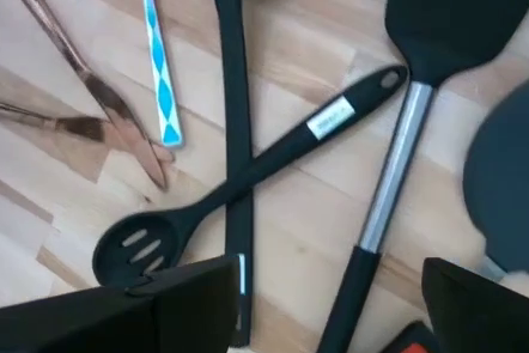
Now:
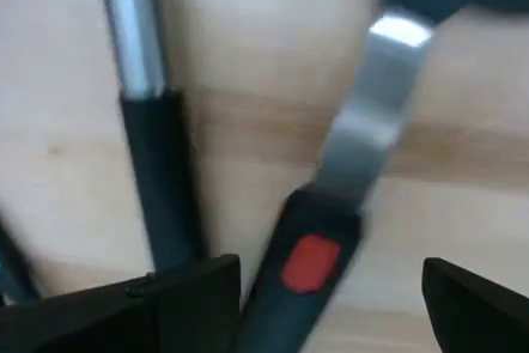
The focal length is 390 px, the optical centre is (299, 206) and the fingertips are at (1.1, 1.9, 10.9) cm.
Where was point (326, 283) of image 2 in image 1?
out of view
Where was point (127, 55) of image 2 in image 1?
[368, 230]
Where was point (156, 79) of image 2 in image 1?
[374, 243]
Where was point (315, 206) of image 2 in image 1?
[423, 329]
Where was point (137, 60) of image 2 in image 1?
[371, 233]
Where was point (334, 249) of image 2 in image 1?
out of view
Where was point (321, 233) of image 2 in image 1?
[421, 344]
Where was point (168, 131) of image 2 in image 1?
[368, 267]
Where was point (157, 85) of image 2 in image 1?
[374, 246]
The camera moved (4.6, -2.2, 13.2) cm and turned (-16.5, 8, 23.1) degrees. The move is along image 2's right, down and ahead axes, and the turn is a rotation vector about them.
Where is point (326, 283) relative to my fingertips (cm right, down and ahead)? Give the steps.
Match in image 1: out of view, so can't triangulate
Depth by eye ≈ 11.8 cm
Right of the camera = (x - centre x) × depth / focal length = (326 - 299) × 11.8 / 390 = 0.8 cm
Down from the camera = (y - centre y) × depth / focal length = (283 - 206) × 11.8 / 390 = 2.3 cm
From the fingertips = (right, down, depth) - fingertips = (0.8, 2.3, 11.8) - (1.1, 1.9, 10.9) = (-0.3, 0.4, 0.9) cm
Between the fingers? maybe
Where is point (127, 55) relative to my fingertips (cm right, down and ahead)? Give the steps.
Match in image 1: (368, 230)
Lens distortion: small
Without the rotation = (368, 230) rotated by (16.5, -8, -23.1) degrees = (296, 101)
Disparity in x = 296 - 127 = 169 px
Pixels from centre = 296 - 299 = -3 px
Depth = (focal length × move right - pixels from centre × move ahead) / disparity = (390 × 4.6 - (-3) × 13.2) / 169 = (1794 - (-39.6)) / 169 = 1833.6 / 169 = 10.8 cm
Right of the camera = (x - centre x) × depth / focal length = (127 - 299) × 10.8 / 390 = -4.8 cm
Down from the camera = (y - centre y) × depth / focal length = (55 - 206) × 10.8 / 390 = -4.2 cm
From the fingertips = (right, down, depth) - fingertips = (-4.8, -4.2, 10.8) - (1.1, 1.9, 10.9) = (-5.9, -6.1, -0.1) cm
Between the fingers? no
